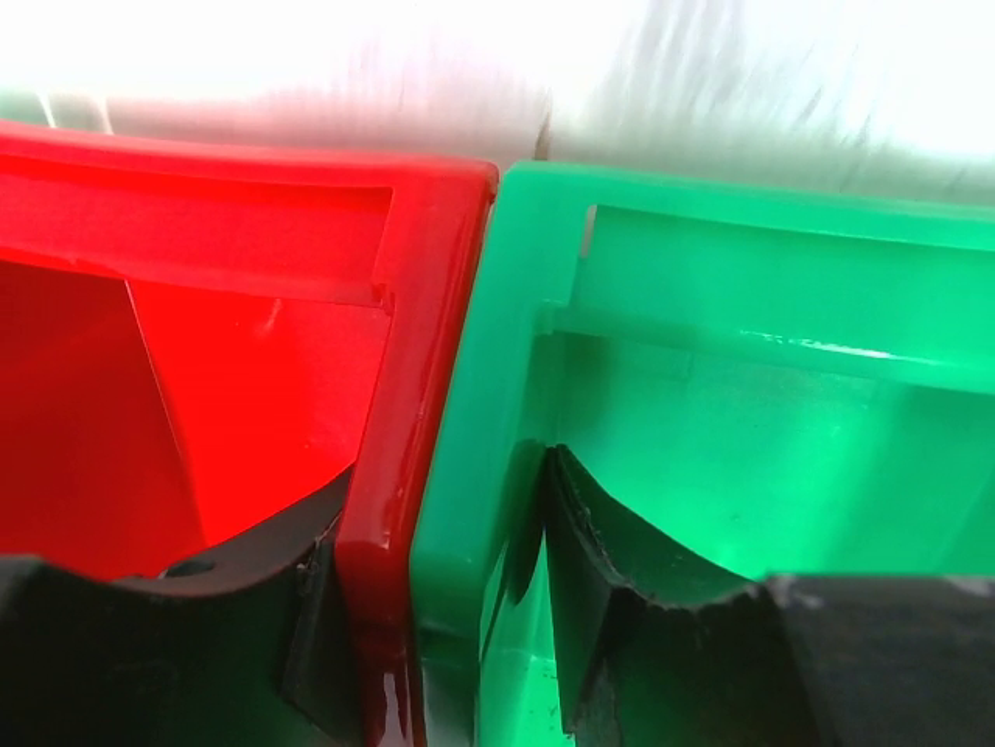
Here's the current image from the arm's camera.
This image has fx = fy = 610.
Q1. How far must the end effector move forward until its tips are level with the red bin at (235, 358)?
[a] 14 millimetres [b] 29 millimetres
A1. [b]

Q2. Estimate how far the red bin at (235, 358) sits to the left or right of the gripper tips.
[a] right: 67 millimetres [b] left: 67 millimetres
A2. [b]

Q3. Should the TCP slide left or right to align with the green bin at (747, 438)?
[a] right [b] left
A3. [a]

